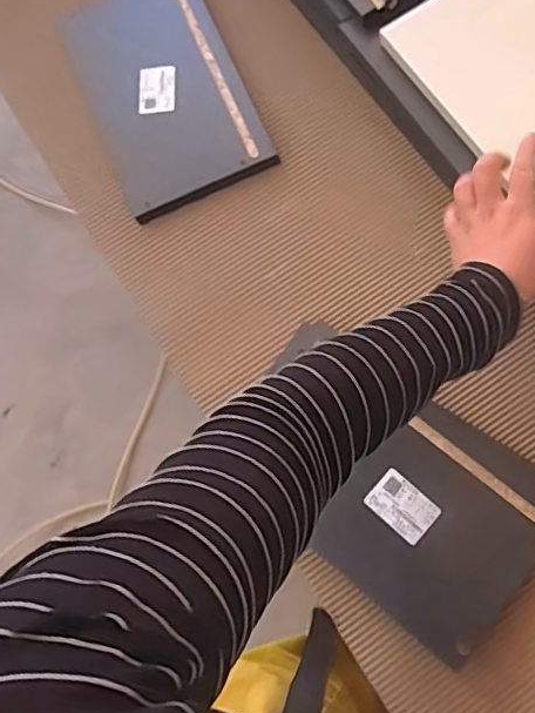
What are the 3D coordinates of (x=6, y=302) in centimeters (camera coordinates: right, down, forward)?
(-59.4, -12.9, 172.9)

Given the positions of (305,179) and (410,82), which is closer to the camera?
(410,82)

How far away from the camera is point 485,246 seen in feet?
1.696

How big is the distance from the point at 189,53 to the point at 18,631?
727 mm

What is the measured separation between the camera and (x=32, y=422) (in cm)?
162.3

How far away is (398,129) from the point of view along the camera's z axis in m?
0.734

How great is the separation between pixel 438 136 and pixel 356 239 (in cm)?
14.6

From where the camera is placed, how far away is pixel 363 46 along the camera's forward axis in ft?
2.288

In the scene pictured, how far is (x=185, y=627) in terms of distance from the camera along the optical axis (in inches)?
9.86

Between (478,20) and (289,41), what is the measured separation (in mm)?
228

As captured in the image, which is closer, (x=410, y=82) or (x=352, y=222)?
(x=410, y=82)

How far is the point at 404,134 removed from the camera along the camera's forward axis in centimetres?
73.2

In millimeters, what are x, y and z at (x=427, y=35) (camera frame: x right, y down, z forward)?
(172, -334, 667)

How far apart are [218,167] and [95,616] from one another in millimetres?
601

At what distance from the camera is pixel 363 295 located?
73.5cm

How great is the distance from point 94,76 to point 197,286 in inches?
10.93

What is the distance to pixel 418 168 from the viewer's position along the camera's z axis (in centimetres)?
71.3

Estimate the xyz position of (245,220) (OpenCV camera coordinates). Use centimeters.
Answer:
(-1.5, -15.3, 75.8)

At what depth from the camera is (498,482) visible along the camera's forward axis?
1.864ft

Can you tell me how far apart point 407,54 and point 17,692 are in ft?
2.166
